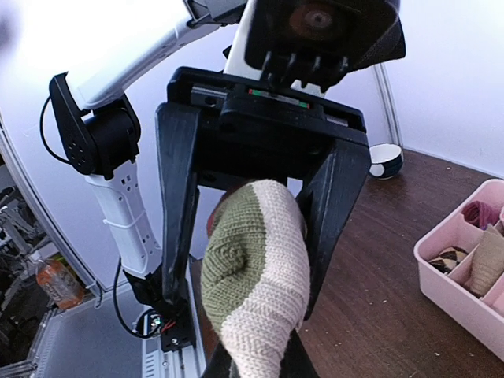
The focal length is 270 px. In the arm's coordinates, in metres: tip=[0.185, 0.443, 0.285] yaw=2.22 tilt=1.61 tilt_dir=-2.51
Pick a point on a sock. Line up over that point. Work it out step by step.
Sock: at (256, 267)
Going straight down, the gripper lands at: (260, 330)
Offset right in the picture ≈ 0.013 m
Offset up in the picture ≈ -0.003 m
Picture right, in the arm's axes = (cos(yaw), sin(yaw)) = (cos(2.22), sin(2.22)) = (-0.605, 0.797)
Picture up, in the arm's axes = (-sin(yaw), cos(yaw)) = (-0.797, -0.605)
Move = offset right × picture right + offset up × picture up = 0.013 × (-0.605, 0.797) + (-0.003) × (-0.797, -0.605) = (-0.005, 0.012) m
Target = tip + move = (0.185, 0.443) + (-0.005, 0.012) = (0.180, 0.455) m
Distance to move = √((-0.005)² + 0.012²) = 0.013 m
Lined up to begin with (within 0.02 m)? 0.013 < 0.02, so yes
